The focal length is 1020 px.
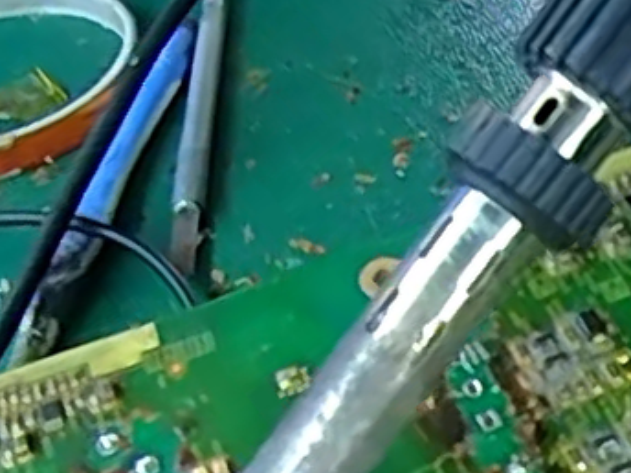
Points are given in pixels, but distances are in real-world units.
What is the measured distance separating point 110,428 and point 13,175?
14.0 centimetres

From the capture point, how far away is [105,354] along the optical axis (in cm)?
14.8

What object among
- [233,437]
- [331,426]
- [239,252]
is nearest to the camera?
[331,426]

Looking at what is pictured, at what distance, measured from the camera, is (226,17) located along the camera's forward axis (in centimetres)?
29.7

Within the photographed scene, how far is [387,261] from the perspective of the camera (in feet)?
0.49

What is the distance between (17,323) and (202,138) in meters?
0.07

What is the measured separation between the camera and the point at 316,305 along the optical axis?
0.15 meters

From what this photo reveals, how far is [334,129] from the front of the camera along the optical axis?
265mm

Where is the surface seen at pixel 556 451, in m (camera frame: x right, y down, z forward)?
(0.030, 0.027, 0.127)

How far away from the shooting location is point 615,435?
0.13 meters

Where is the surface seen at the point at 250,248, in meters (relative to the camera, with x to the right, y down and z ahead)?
(-0.015, 0.003, 0.235)

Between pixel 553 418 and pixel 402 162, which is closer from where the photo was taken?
pixel 553 418

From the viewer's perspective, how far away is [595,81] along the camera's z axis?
0.365 feet

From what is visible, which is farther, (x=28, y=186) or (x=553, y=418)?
(x=28, y=186)

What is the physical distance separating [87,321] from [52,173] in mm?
58

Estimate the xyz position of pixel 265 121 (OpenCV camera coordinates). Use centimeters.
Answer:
(-1.3, -3.0, 26.8)

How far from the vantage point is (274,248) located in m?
0.23

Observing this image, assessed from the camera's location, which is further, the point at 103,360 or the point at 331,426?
the point at 103,360

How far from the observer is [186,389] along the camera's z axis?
0.464 ft

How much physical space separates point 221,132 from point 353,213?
45 millimetres

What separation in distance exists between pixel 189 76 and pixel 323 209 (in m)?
0.06

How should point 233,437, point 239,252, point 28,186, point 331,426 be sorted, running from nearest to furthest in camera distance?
point 331,426 → point 233,437 → point 239,252 → point 28,186
